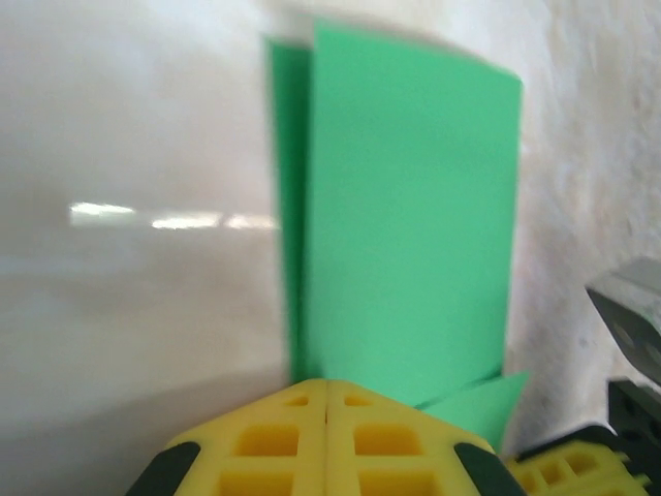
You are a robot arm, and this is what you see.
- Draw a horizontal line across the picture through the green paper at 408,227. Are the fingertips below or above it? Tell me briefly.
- In the picture, the fingertips are below the green paper at 408,227.
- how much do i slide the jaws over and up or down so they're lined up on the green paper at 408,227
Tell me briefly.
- Go 21 mm right and 31 mm up.
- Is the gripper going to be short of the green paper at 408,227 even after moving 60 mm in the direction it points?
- no
